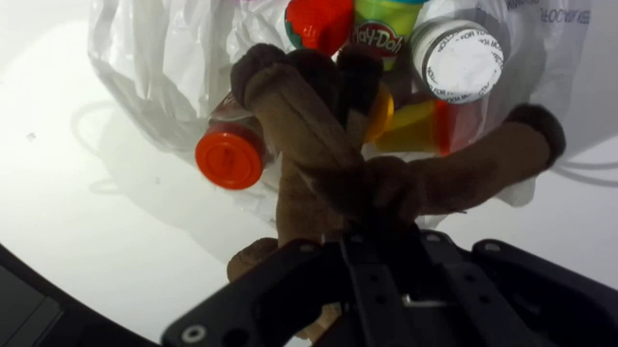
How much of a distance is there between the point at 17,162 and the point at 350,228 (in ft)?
1.417

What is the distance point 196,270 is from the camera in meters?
0.467

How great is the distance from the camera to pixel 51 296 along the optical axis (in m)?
1.899

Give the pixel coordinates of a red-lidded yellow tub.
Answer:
[410, 129]

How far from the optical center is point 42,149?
1.244ft

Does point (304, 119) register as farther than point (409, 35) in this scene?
No

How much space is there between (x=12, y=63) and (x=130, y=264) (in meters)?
0.270

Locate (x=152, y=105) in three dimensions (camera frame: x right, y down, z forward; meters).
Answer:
(-0.119, -0.053, 0.266)

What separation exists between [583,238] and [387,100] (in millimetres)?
277

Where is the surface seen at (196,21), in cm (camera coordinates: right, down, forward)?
(-7.8, -10.6, 24.2)

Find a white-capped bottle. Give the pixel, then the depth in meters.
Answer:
[463,62], 0.203 meters

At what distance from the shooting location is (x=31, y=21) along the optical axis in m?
0.297

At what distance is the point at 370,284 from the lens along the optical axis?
95 mm

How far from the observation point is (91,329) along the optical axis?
1.948 meters

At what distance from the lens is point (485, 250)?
11.9 cm

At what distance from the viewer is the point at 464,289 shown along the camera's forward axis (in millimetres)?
93

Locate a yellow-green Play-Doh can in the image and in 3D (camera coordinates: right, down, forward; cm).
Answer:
[385, 26], at (4.7, -9.4, 22.2)

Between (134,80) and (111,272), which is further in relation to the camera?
(111,272)

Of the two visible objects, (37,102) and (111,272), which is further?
(111,272)

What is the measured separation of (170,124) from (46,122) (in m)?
0.176
